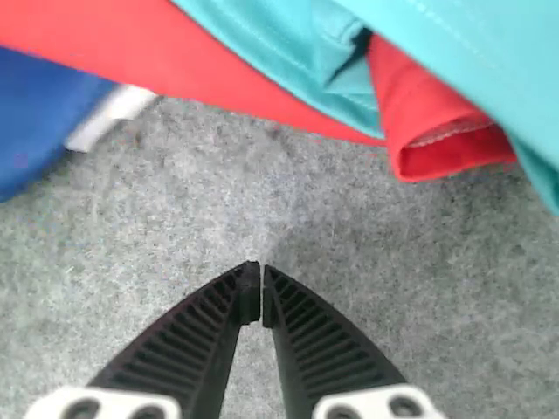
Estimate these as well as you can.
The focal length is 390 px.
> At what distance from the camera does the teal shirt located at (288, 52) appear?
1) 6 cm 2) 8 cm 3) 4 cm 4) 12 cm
4)
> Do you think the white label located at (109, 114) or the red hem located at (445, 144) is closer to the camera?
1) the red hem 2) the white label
1)
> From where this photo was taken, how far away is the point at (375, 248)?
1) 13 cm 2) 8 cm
1)
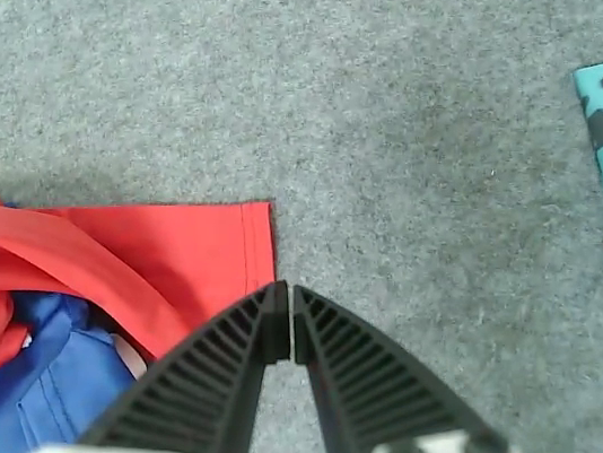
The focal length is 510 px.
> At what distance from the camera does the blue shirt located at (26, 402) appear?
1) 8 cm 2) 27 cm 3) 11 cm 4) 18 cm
2)
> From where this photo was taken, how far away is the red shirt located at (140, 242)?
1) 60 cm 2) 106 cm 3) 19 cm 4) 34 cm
4)
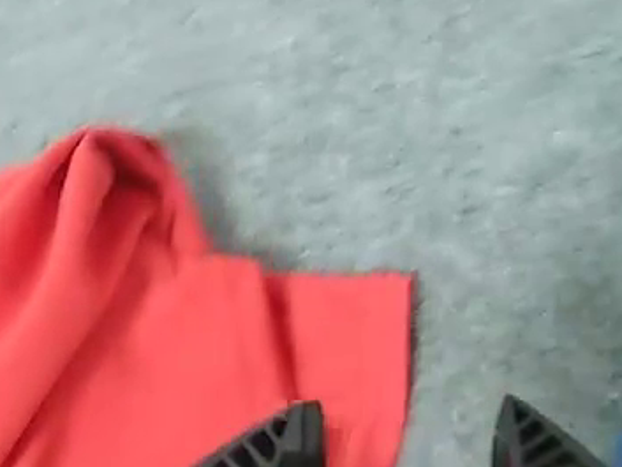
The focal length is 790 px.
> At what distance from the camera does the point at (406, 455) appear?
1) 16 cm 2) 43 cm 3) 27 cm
3)
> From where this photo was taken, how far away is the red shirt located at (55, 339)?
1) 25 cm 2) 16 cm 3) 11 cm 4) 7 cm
1)
